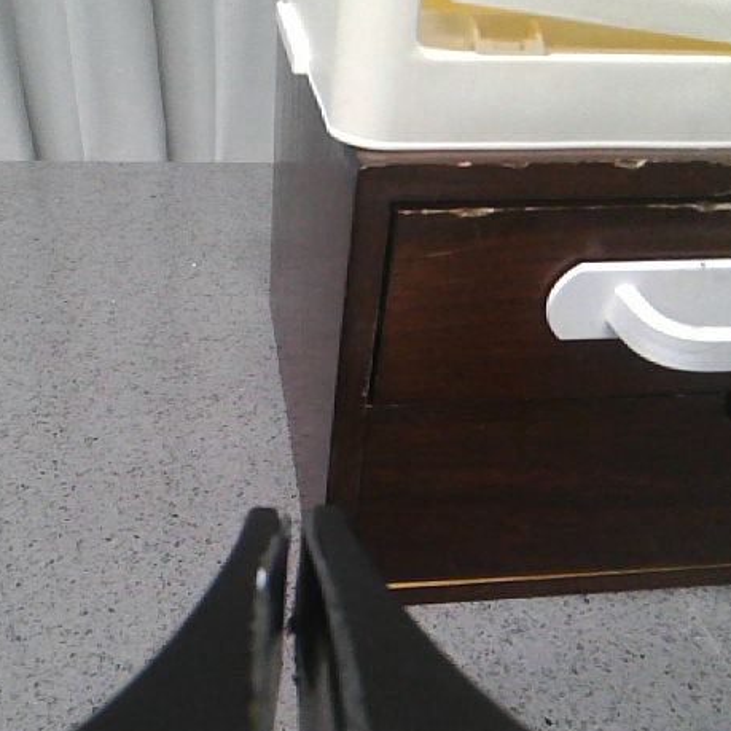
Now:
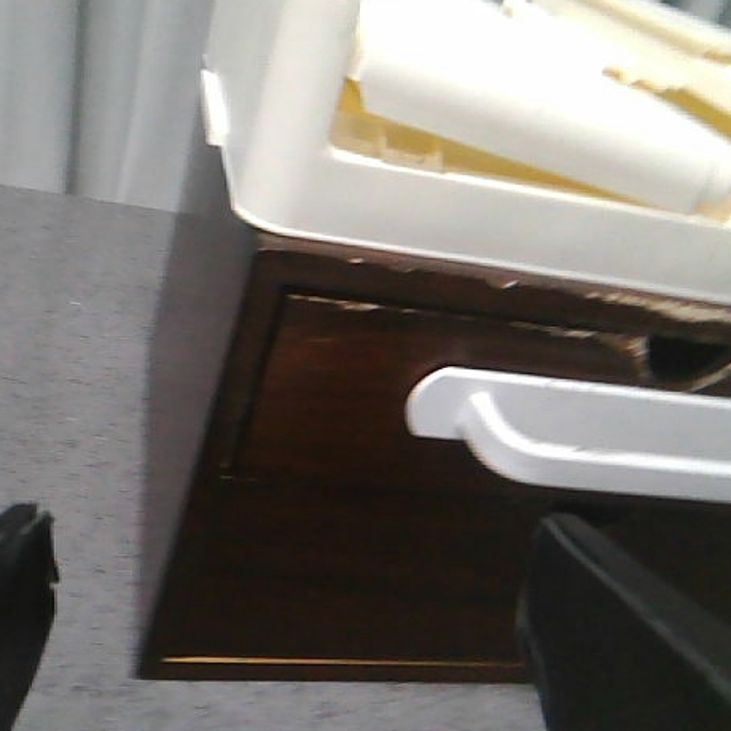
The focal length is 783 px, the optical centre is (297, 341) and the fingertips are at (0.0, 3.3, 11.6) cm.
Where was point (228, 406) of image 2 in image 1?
[356, 336]
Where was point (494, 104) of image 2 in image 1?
out of view
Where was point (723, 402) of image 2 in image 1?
out of view
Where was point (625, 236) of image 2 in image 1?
out of view
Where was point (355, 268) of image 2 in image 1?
[466, 172]
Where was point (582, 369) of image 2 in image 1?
out of view
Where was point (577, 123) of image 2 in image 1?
out of view
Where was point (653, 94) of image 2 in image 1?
out of view
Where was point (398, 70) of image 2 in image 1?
out of view
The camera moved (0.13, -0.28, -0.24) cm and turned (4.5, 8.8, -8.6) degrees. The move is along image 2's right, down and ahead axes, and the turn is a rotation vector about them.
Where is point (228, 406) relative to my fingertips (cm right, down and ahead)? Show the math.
Same point in image 1: (356, 336)
Lens distortion: small
Corrected for the turn = (356, 336) rotated by (-4.5, -8.8, 8.6) degrees = (231, 397)
Disparity in y = 397 - 406 = -9 px, too small to triangulate
Depth ~ 26.9 cm
Right of the camera = (x - centre x) * depth / focal length = (228 - 297) * 26.9 / 783 = -2.4 cm
Down from the camera = (y - centre y) * depth / focal length = (406 - 341) * 26.9 / 783 = 2.2 cm
From the fingertips = (right, down, depth) - fingertips = (-2.4, 2.2, 26.9) - (0.0, 3.3, 11.6) = (-2.4, -1.1, 15.3) cm
Would closing now pinch that exact spot? no
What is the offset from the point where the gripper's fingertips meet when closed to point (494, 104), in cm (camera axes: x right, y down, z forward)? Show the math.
Same point in image 1: out of view, so can't triangulate
Depth ~ 23.9 cm
Right of the camera = (x - centre x) * depth / focal length = (494 - 297) * 23.9 / 783 = 6.0 cm
Down from the camera = (y - centre y) * depth / focal length = (104 - 341) * 23.9 / 783 = -7.2 cm
From the fingertips = (right, down, depth) - fingertips = (6.0, -7.2, 23.9) - (0.0, 3.3, 11.6) = (6.0, -10.5, 12.3) cm
Would closing now pinch that exact spot? no
